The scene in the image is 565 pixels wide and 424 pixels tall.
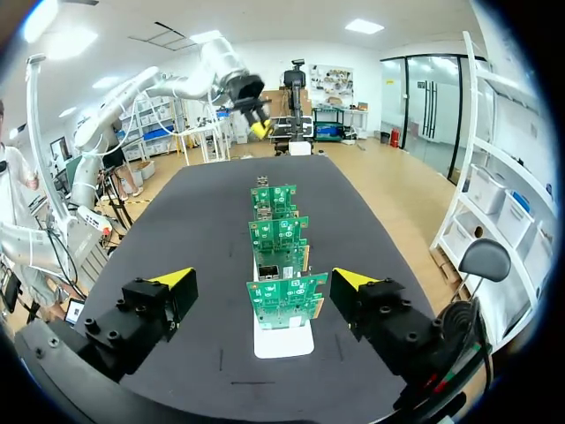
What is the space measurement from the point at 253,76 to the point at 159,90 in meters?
0.307

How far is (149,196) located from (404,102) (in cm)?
528.4

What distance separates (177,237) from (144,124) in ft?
16.056

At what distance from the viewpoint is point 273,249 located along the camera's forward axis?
0.730 feet

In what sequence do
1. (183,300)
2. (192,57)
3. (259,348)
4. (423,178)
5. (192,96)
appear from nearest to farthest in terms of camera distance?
(183,300)
(259,348)
(192,96)
(423,178)
(192,57)

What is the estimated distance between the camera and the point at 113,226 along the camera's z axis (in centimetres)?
166.3

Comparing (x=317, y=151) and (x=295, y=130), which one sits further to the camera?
(x=317, y=151)

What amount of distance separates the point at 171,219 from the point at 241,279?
299 mm

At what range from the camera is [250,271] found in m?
0.317

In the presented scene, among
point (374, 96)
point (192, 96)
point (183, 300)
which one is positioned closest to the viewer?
point (183, 300)

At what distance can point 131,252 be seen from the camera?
36.3 centimetres

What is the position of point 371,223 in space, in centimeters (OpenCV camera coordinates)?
(23.5, 4.1, 39.4)

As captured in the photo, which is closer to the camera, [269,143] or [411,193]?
[411,193]

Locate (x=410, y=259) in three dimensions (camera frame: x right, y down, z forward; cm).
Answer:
(107.2, 40.6, 109.3)

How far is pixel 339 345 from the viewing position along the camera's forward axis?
186mm

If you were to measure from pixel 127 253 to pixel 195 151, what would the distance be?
3.801 m

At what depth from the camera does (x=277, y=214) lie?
0.947 ft

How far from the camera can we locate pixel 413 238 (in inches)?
49.52

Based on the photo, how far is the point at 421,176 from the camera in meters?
2.224

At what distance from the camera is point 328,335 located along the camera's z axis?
0.666 ft

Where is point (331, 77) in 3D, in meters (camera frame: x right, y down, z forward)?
(1.367, -2.927, 3.325)

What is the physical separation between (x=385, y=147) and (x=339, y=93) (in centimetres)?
162.0

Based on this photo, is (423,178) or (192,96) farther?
(423,178)
